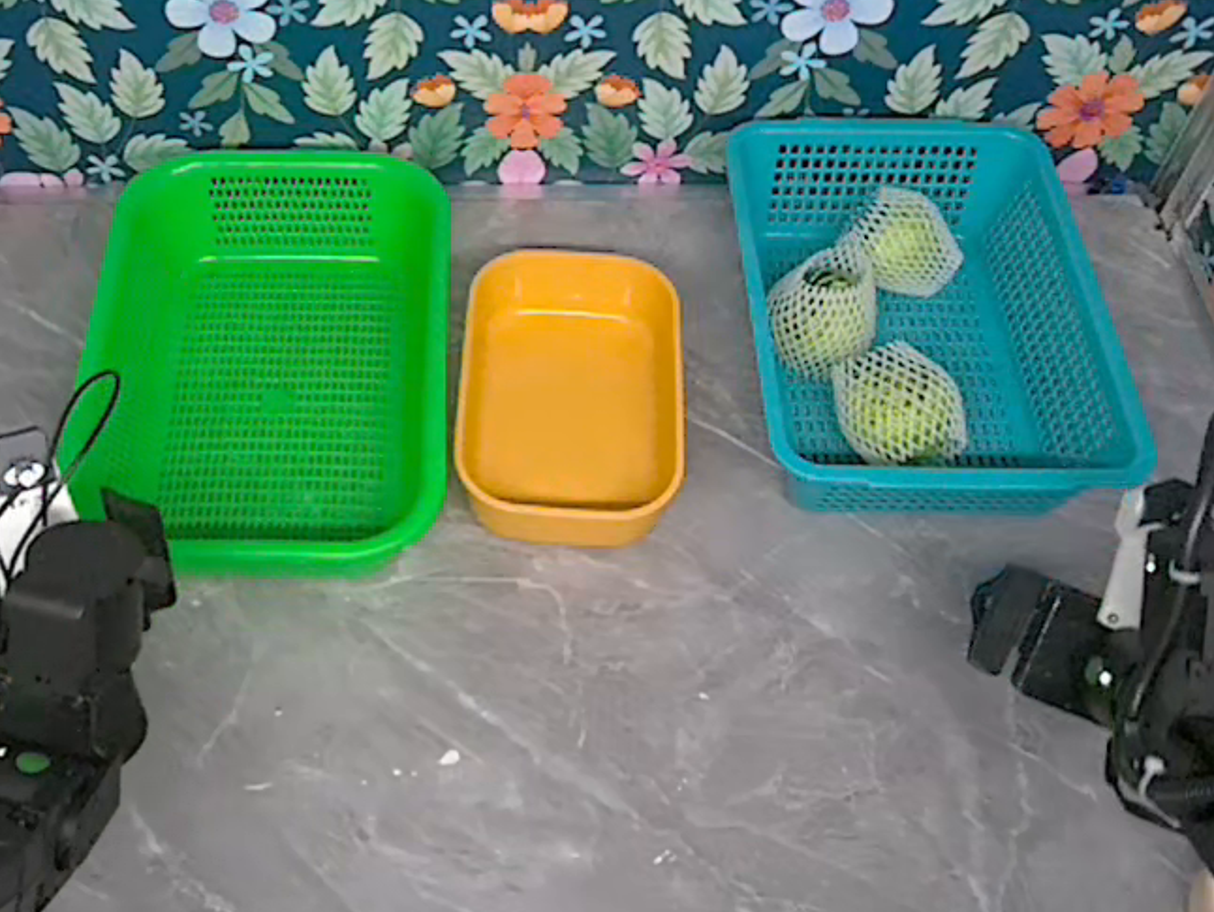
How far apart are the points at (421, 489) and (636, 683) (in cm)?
19.7
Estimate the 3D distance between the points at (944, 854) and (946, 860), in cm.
0.5
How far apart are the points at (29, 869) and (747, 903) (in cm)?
46.1
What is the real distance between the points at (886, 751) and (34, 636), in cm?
57.1
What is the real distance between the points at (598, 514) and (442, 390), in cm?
14.0
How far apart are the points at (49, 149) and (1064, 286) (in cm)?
85.4
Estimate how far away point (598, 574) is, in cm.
99.6
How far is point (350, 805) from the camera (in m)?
0.90
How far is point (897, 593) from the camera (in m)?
0.98
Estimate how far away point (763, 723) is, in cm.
93.1
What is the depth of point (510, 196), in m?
1.26
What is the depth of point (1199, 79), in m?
1.18
